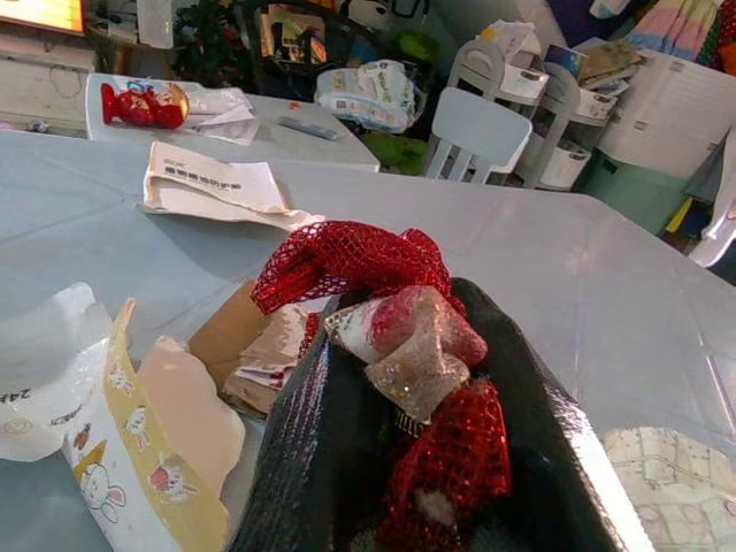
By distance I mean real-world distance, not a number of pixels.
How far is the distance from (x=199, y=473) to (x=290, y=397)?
0.389ft

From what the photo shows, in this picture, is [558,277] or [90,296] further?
[558,277]

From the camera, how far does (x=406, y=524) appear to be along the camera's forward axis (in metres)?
0.06

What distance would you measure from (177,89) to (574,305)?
3.375 ft

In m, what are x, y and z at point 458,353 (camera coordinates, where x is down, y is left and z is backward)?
(0.012, -0.013, -0.064)

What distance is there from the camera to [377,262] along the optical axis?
7.4 centimetres

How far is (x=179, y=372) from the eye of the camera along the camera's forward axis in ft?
0.64

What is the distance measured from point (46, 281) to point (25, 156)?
0.14 m

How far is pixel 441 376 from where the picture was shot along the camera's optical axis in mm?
61

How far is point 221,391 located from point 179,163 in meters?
0.22

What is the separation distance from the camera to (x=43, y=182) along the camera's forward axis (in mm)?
315

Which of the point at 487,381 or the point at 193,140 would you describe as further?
the point at 193,140

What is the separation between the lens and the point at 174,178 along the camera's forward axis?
34.7 cm

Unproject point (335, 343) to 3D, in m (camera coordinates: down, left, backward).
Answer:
(0.011, 0.004, -0.067)

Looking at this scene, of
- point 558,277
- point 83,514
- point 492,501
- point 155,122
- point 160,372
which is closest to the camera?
point 492,501

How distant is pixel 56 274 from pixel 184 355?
100 mm

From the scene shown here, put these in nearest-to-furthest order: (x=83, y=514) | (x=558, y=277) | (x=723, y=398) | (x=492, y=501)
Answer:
(x=492, y=501) < (x=83, y=514) < (x=723, y=398) < (x=558, y=277)

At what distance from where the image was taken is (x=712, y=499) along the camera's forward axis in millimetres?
166

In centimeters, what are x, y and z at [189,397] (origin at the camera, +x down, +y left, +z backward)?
(5.1, 7.0, -18.7)

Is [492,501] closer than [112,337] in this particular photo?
Yes

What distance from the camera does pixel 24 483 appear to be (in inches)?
6.44

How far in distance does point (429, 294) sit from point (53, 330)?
0.20 meters

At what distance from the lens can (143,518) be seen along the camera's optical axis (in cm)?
14.8
